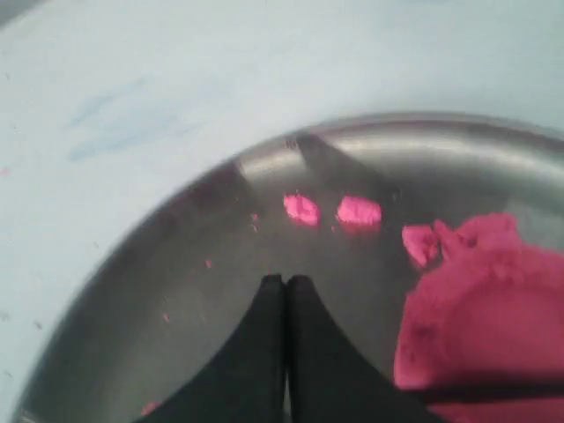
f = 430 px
1. Which object, point [159, 159] or point [18, 294], has more distance to the camera? Use a full sentence.
Of point [159, 159] and point [18, 294], the more remote from the camera is point [159, 159].
2. Work out which of point [77, 194] and point [131, 45] is closer to the camera. Use a full sentence.
In this photo, of point [77, 194] and point [131, 45], the one closer to the camera is point [77, 194].
3. Point [426, 231] — depth? Report lengths in inches. No need to be exact. Use a full sentence.
Relative to the camera, point [426, 231] sits at a depth of 6 inches.
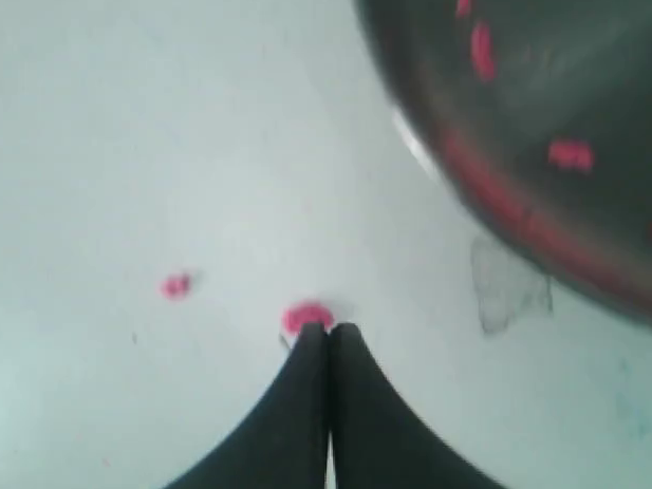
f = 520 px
4. Which object, point [95, 403] or point [646, 49], has more distance to the camera? Use a full sentence.
Of point [95, 403] and point [646, 49], the more remote from the camera is point [95, 403].
5. Work out which of point [637, 107] and point [77, 299] is closer to the camera. Use a full sentence.
In this photo, of point [637, 107] and point [77, 299], the one closer to the camera is point [637, 107].
6. Point [162, 290] — depth? Report lengths in inches. No need to be exact. Use a full sentence.
Relative to the camera, point [162, 290] sits at a depth of 7 inches.
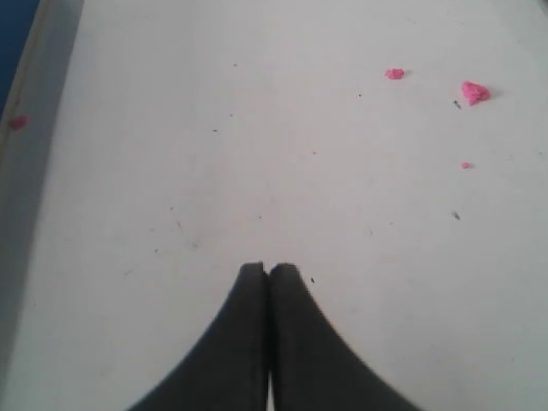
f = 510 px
7. Which object, point [458, 265] or point [243, 43], has more distance to the camera? Use a full sentence.
Of point [458, 265] and point [243, 43], the more remote from the camera is point [243, 43].
8. Work out which of point [46, 42] and point [316, 347] is closer to the camera. Use a full sentence.
In this photo, of point [46, 42] and point [316, 347], the one closer to the camera is point [316, 347].
9. Point [231, 400] — depth? Report lengths in inches. No need to be exact. Use a full sentence.
Relative to the camera, point [231, 400] sits at a depth of 3 inches.
